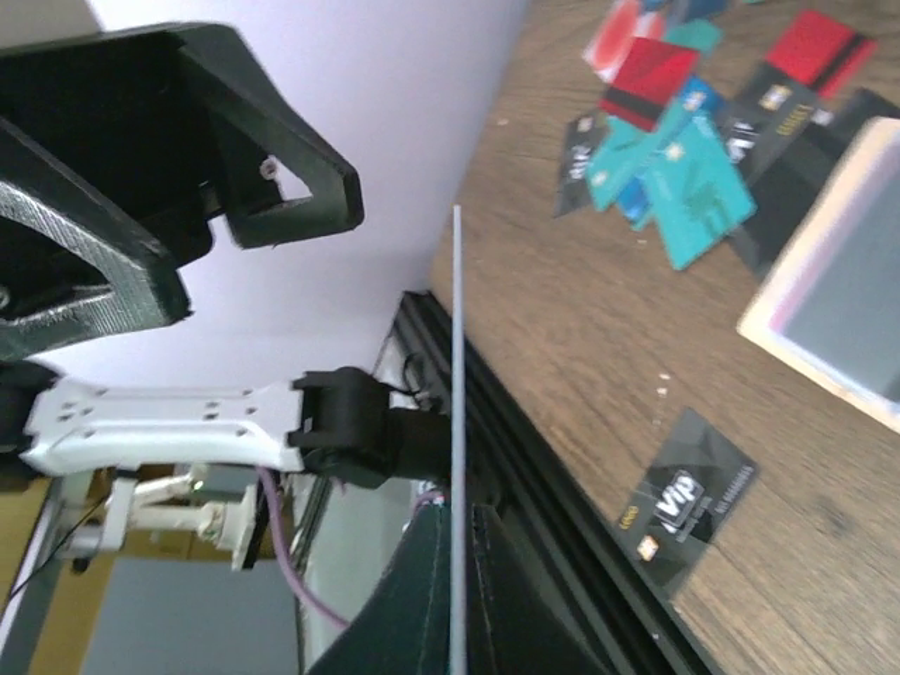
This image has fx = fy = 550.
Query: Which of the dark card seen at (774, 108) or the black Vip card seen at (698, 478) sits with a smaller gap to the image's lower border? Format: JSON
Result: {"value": "the black Vip card"}
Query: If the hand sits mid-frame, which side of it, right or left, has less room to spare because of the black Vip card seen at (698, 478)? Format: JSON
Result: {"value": "right"}
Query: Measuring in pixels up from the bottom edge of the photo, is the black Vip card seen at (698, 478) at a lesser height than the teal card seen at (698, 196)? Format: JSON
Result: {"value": "yes"}
